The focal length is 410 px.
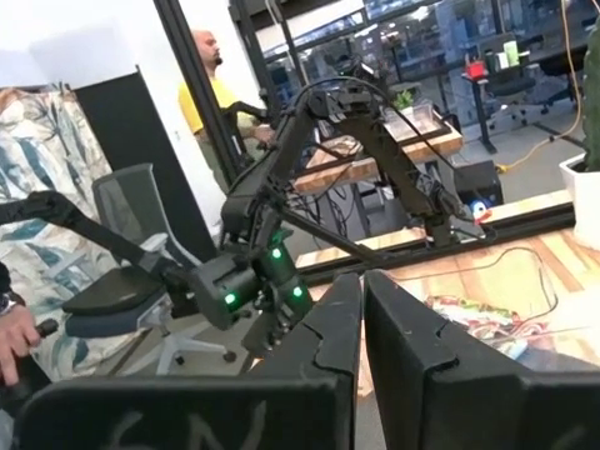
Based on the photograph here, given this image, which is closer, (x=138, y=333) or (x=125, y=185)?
(x=125, y=185)

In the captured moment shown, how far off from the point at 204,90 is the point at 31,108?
101.19 inches

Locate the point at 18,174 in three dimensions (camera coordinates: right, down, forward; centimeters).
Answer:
(-172.0, -31.1, 260.6)

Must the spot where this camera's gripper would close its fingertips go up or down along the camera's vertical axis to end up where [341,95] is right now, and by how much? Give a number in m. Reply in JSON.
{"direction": "up", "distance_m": 0.211}

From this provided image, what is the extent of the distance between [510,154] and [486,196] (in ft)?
6.497

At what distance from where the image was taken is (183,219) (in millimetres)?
3451

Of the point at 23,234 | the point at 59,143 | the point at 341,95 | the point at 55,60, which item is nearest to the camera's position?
the point at 341,95

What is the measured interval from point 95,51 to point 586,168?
3937 millimetres

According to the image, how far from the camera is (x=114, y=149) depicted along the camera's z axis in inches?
127.50

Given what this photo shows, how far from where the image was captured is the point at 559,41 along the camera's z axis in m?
4.070

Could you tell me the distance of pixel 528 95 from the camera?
14.065 feet

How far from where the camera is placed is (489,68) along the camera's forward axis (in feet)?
12.282

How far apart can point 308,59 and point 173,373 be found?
3817 mm

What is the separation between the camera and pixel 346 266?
89.7 centimetres

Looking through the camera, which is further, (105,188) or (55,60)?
(55,60)

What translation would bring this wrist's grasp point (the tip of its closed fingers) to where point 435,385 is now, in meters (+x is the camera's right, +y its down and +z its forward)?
(0.001, 0.006, -0.051)

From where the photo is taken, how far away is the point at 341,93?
605 mm

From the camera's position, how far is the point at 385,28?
4.493 meters

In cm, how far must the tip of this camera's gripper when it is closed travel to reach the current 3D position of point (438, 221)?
73.3

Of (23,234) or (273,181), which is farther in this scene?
(23,234)

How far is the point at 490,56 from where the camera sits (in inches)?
145.65

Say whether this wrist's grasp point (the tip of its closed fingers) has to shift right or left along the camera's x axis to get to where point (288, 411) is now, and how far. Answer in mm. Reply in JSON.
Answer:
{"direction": "left", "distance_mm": 20}

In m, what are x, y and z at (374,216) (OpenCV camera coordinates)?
(0.592, -0.066, 3.192)

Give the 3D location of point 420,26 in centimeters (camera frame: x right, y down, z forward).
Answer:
(134.7, -221.0, 440.8)

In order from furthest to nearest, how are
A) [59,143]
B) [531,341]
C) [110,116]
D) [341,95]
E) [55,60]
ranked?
[55,60] → [110,116] → [59,143] → [341,95] → [531,341]

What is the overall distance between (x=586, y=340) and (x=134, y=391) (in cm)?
60.5

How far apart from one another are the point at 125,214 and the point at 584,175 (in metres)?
2.247
